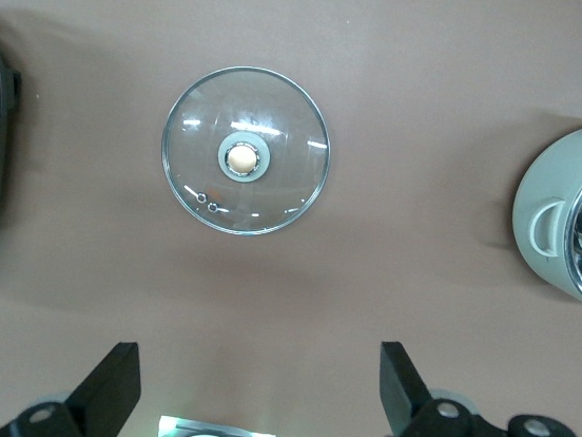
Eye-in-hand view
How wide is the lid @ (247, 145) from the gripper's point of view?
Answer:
23.9 centimetres
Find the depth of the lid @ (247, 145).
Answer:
54.0 centimetres
